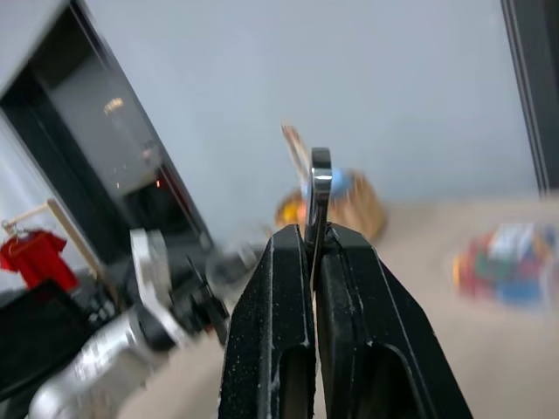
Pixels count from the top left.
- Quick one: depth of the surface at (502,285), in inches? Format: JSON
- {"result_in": 13.9}
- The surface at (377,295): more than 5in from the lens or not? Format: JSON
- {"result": false}
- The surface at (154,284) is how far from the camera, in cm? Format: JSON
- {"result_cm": 31.0}
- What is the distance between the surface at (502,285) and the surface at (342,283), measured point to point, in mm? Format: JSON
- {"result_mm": 365}
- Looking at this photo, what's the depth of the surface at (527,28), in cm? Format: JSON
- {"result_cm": 58.3}
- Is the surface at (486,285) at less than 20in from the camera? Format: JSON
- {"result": true}
